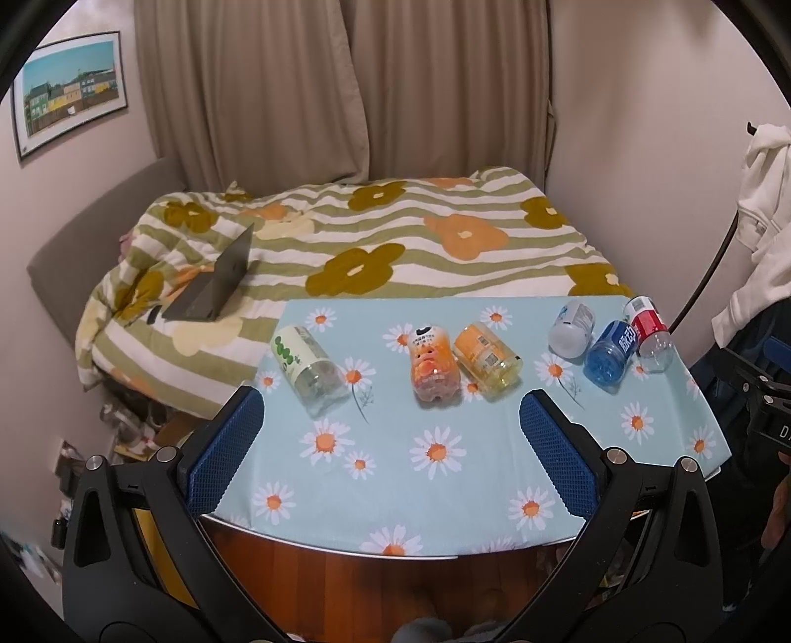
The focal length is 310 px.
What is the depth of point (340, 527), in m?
0.253
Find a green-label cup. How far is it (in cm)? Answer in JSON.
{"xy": [309, 369], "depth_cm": 34.9}
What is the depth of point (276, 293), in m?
0.850
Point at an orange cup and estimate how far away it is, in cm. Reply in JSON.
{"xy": [433, 366], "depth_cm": 34.3}
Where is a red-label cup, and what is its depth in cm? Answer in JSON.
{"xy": [648, 329], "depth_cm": 35.5}
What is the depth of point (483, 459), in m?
0.305
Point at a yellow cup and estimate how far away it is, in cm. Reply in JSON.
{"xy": [487, 354], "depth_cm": 35.2}
